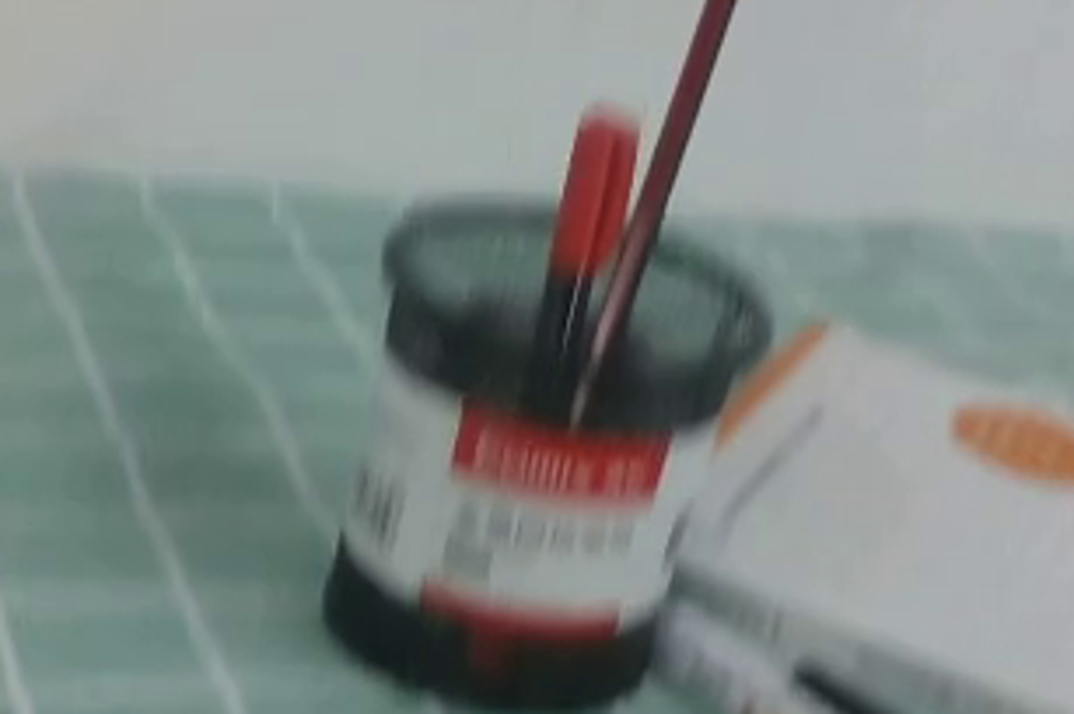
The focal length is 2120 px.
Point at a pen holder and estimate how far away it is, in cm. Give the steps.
Position in the image: (509, 537)
Edges: (378, 422), (690, 498)
Apparent size = sqrt((690 - 378)^2 + (498 - 422)^2) = 321 px
Actual size: about 8.1 cm
Depth = focal length * actual size / apparent size = 2120 * 8.1 / 321 = 53.5 cm
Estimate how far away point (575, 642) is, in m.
0.543
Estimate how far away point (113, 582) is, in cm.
58.4
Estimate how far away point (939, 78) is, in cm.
88.6
